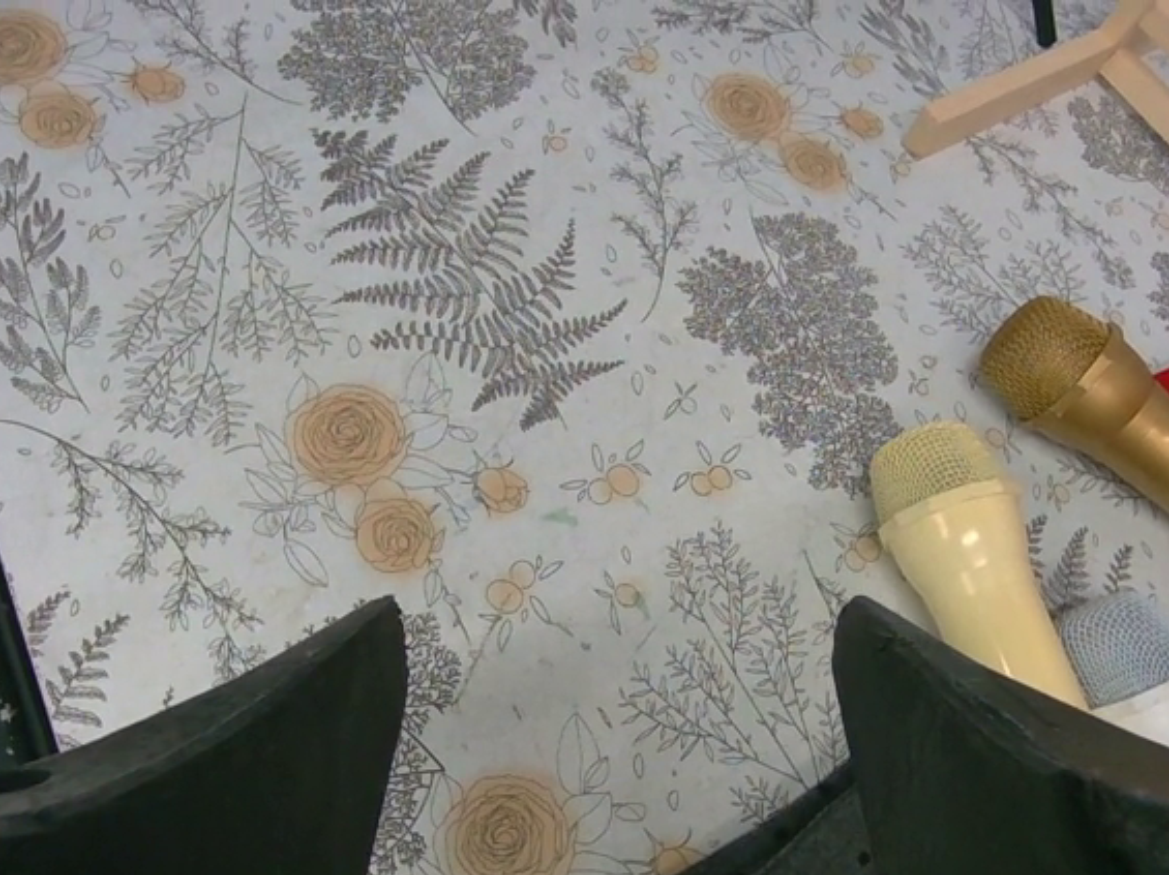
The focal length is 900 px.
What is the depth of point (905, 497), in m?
0.304
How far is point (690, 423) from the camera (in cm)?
34.0
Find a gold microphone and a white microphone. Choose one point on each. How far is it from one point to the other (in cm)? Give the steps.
Gold microphone: pixel (1062, 371), depth ≈ 32.9 cm
White microphone: pixel (952, 536), depth ≈ 29.3 cm
Difference in the image plane ≈ 8.1 cm
Depth difference = 32.9 - 29.3 = 3.6 cm
Straight-line distance = √(difference in the image plane² + depth difference²) = √(8.1² + 3.6²) = 8.9 cm
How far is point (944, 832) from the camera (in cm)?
9.7
